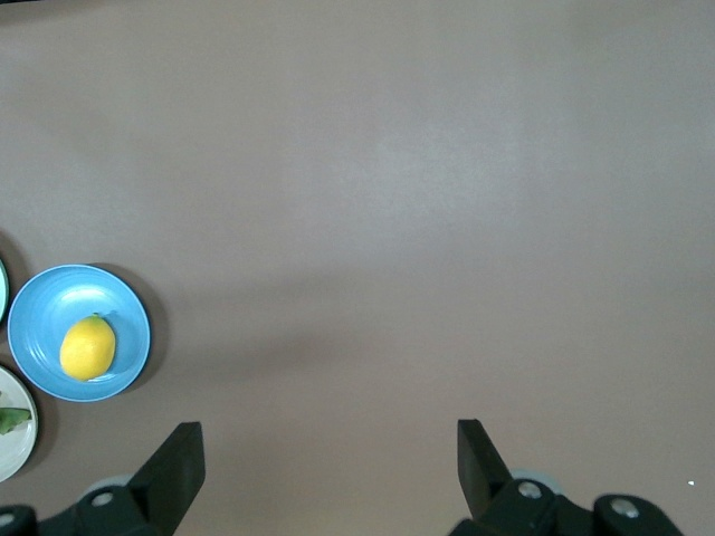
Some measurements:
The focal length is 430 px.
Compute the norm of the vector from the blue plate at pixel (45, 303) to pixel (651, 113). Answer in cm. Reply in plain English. Going straight from the blue plate at pixel (45, 303) to pixel (651, 113) covers 90.5 centimetres.
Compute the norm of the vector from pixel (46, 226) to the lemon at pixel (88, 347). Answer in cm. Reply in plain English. Going straight from pixel (46, 226) to the lemon at pixel (88, 347) covers 19.5 centimetres.
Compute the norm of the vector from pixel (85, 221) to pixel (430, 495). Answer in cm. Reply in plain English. Going straight from pixel (85, 221) to pixel (430, 495) covers 65.8 centimetres.
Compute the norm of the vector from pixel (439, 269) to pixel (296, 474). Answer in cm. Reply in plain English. Going straight from pixel (439, 269) to pixel (296, 474) covers 38.1 centimetres.
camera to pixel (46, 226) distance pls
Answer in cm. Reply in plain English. The estimated depth of pixel (46, 226) from the camera is 61.9 centimetres.
